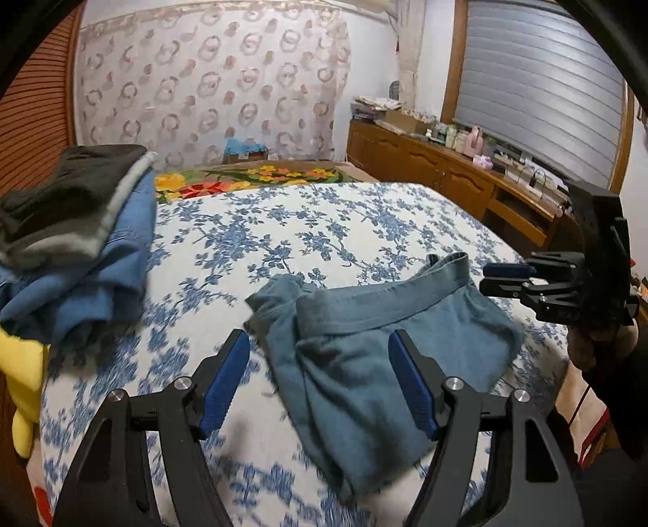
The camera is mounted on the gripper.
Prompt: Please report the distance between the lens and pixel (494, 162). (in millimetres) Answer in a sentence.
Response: Measured from the camera, pixel (494, 162) is 1315 millimetres away.

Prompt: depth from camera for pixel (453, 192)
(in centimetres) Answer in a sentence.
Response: Pixel (453, 192) lies at roughly 137.0 centimetres from the camera.

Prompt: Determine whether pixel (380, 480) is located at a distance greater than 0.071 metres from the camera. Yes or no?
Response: yes

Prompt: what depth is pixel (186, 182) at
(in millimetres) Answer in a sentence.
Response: Pixel (186, 182) appears at a camera distance of 1105 millimetres.

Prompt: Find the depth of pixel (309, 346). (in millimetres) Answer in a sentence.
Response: In camera coordinates, pixel (309, 346) has a depth of 156 millimetres.

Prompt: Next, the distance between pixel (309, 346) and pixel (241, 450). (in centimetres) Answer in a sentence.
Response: The real-world distance between pixel (309, 346) and pixel (241, 450) is approximately 8.3 centimetres.

